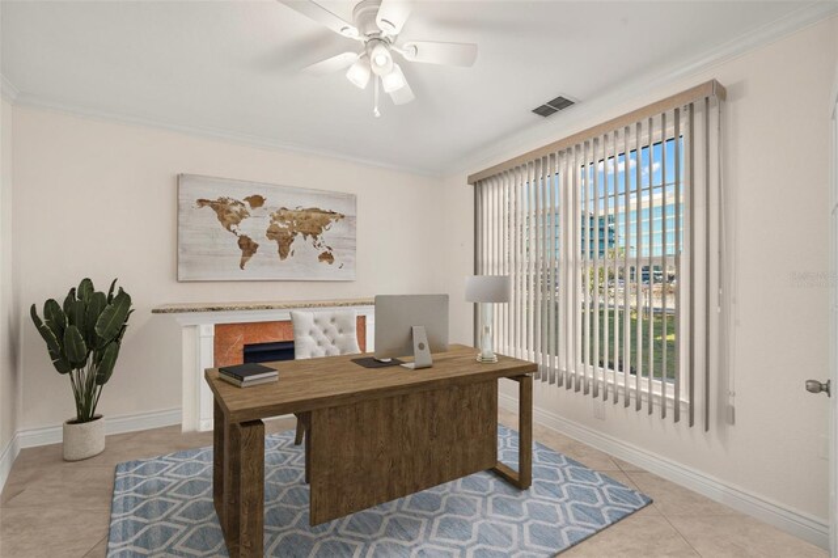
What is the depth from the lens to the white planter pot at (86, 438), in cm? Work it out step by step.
Edge pixels: (75, 419), (75, 461)
Actual span across the view ~ 29.7 cm
Span in the image = 461 - 419 = 42 px
Focal length ~ 400 px
Distance from the camera = focal length * actual span / span in the image = 400 * 29.7 / 42 = 282.9 cm
